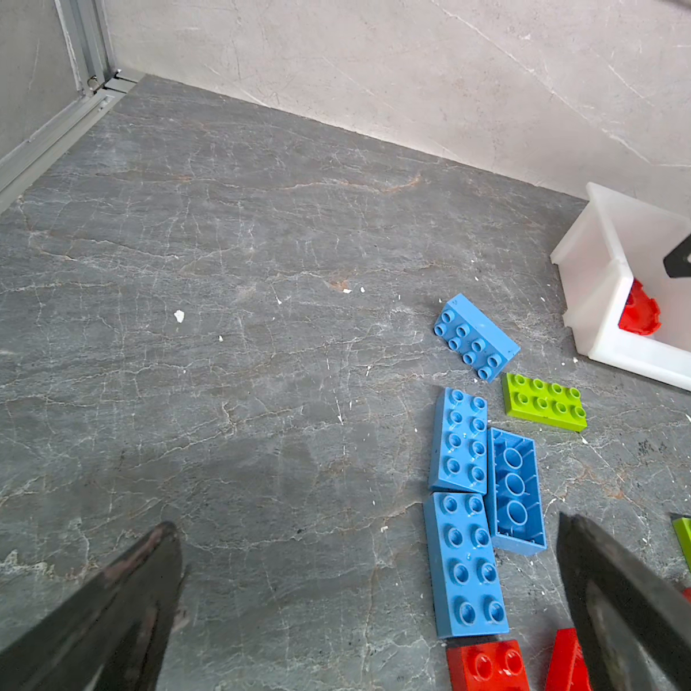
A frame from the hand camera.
**Suppose you stand behind the camera facing the same way. Which shoulder, right or left, is the blue lego near <469, 332> farther from?**
Left.

**If a depth map placed the blue brick near <469, 606> at the distance where the blue lego near <469, 332> really is, would the mapped distance for the blue brick near <469, 606> be too high or too low?**
Too high.

**If the image were mistakenly rotated a full 360 degrees, which side of centre would the blue brick near <469, 606> land on, left or right?**
Right.

**If each half of the frame held a separate inventory, which half's inventory, left or right, would be missing the blue brick near <469, 606>?**
Left.

**If you crop this photo from the top edge downward, is the blue brick near <469, 606> the last of the two to be cut away, compared with the blue lego near <469, 332>?**
Yes.

